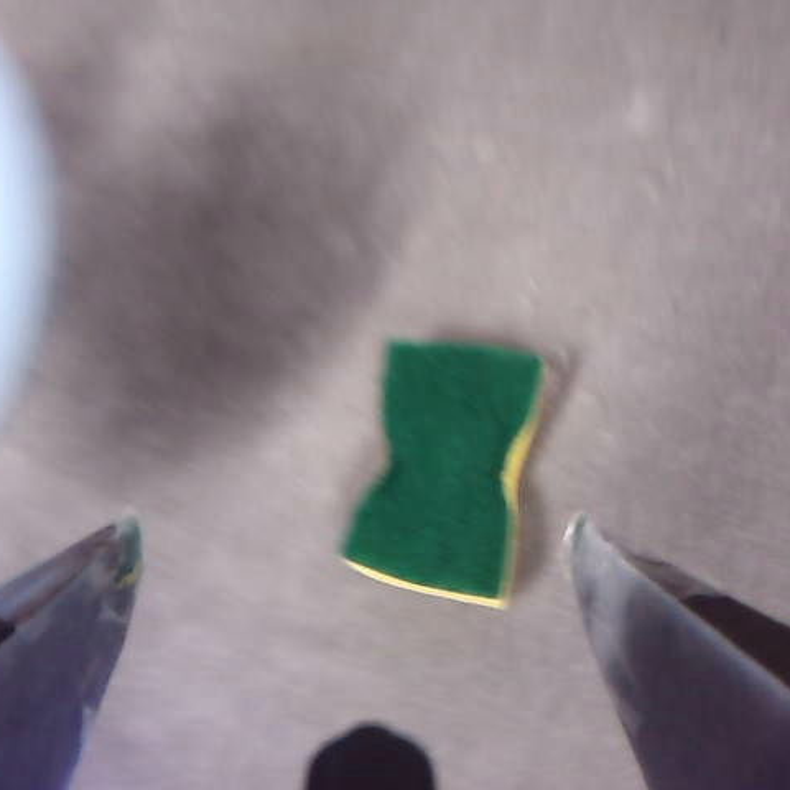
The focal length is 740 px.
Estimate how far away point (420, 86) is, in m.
0.40
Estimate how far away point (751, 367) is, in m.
0.30
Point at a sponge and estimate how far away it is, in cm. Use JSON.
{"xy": [435, 527], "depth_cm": 29.2}
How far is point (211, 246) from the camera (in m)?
0.41
